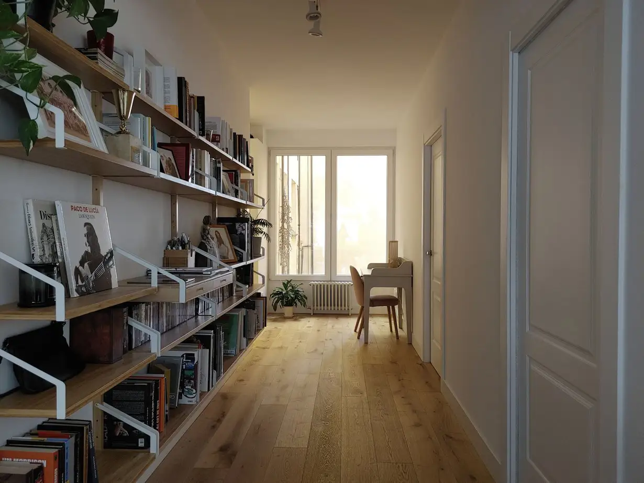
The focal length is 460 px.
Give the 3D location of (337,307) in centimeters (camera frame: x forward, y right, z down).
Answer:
(704, 24, 100)

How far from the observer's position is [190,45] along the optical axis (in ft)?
10.6

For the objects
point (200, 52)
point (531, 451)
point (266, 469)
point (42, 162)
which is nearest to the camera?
point (42, 162)

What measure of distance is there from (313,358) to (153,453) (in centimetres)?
256

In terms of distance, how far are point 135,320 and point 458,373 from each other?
2143 millimetres

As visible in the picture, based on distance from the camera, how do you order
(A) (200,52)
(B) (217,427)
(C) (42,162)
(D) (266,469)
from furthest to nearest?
(A) (200,52) → (B) (217,427) → (D) (266,469) → (C) (42,162)

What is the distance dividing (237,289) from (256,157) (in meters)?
2.93

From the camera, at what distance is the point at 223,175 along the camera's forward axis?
3506 mm

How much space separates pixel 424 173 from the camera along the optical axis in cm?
458

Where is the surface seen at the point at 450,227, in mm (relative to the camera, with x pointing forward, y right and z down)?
(3457, 964, -108)

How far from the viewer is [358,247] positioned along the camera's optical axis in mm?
7219

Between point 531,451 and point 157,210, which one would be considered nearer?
point 531,451

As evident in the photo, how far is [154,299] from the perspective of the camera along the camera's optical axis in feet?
6.95

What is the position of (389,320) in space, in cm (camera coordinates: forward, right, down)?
(587, 86, 101)

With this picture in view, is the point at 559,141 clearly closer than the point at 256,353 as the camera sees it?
Yes

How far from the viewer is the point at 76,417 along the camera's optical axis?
78.4 inches

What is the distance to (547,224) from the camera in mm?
1833

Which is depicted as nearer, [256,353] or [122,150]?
[122,150]

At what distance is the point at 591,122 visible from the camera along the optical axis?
1.50 m

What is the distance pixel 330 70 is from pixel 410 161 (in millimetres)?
1534

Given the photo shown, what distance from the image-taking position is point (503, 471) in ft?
7.09

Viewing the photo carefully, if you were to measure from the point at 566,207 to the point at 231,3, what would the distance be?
8.88ft

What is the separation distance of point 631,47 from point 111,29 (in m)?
2.05
